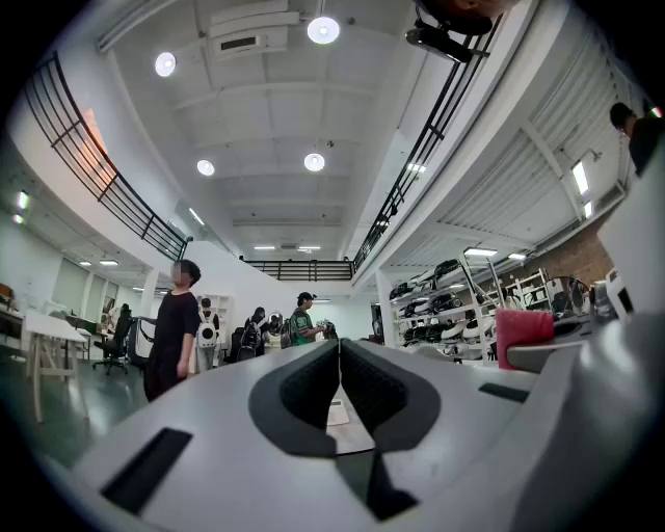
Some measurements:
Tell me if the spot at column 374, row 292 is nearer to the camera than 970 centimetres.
yes
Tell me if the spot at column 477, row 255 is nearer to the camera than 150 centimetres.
no
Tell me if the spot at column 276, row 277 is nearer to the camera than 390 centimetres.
no
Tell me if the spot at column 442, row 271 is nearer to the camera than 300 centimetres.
yes
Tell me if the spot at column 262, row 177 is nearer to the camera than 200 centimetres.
no
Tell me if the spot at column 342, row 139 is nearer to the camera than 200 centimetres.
no
